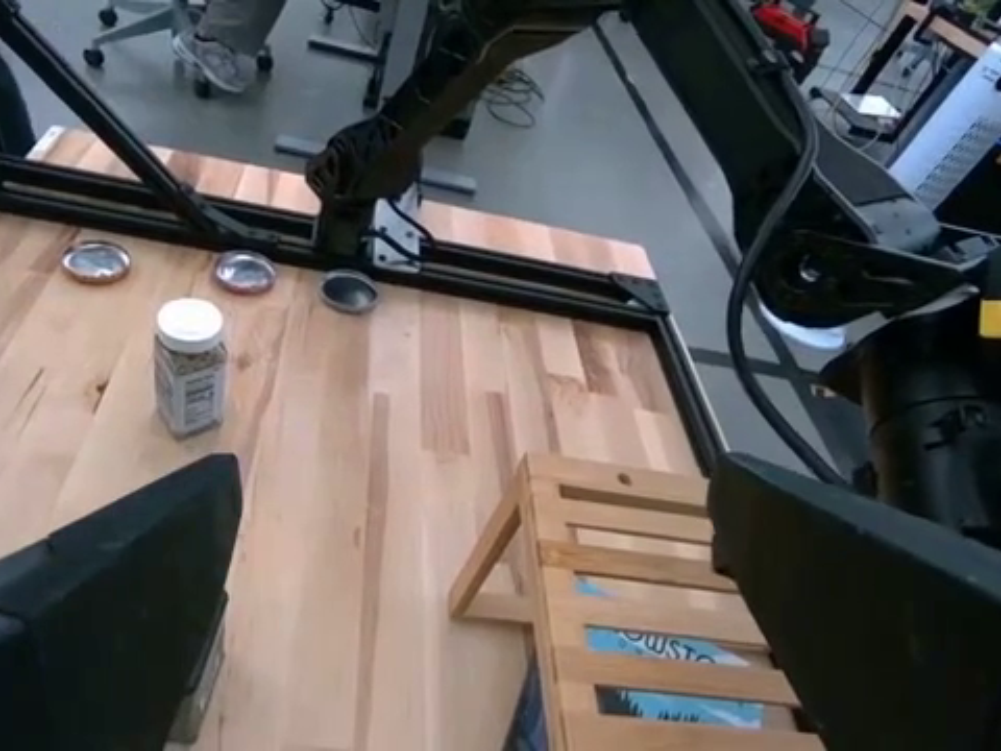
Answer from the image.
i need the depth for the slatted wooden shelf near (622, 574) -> 12.9 in
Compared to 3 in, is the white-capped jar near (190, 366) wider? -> Nope
